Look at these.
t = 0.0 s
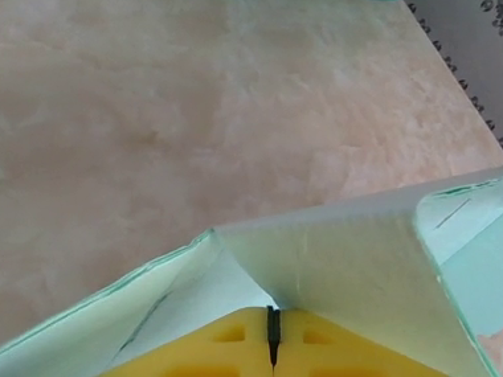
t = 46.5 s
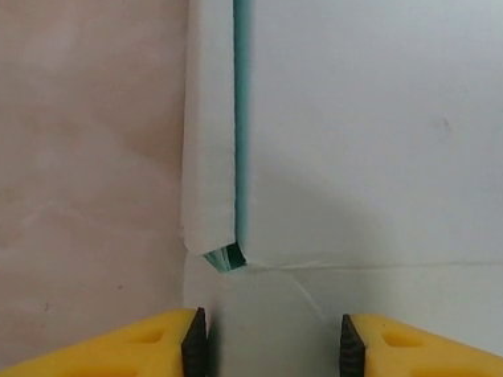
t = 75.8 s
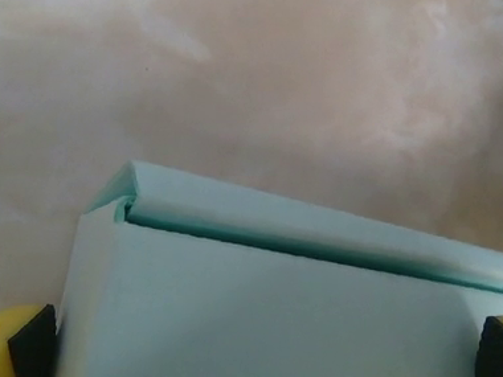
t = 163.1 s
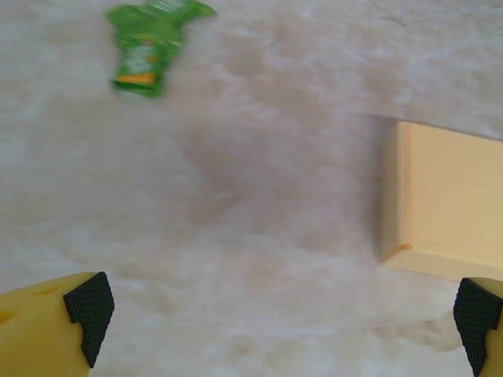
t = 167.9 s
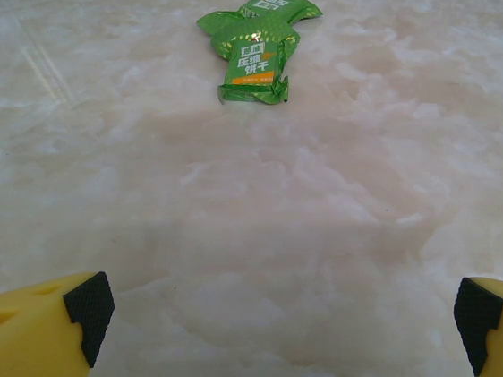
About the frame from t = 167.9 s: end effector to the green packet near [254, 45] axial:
179 mm
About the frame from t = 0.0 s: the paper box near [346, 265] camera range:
87 mm
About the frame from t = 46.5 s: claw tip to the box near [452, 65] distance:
63 mm
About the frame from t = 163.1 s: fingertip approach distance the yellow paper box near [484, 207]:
137 mm
